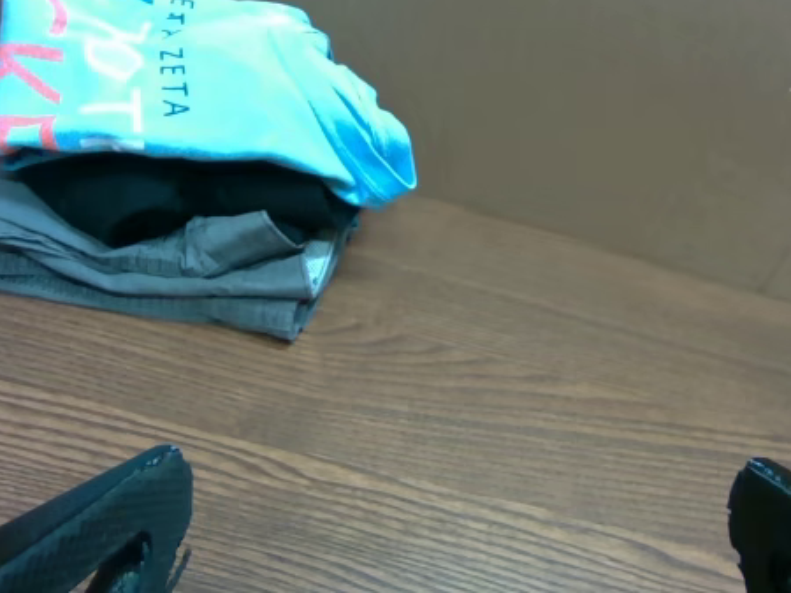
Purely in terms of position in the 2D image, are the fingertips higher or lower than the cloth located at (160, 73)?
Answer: lower
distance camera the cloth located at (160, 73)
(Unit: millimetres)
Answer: 343
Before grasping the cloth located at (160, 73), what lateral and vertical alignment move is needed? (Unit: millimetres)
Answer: left: 184; up: 32
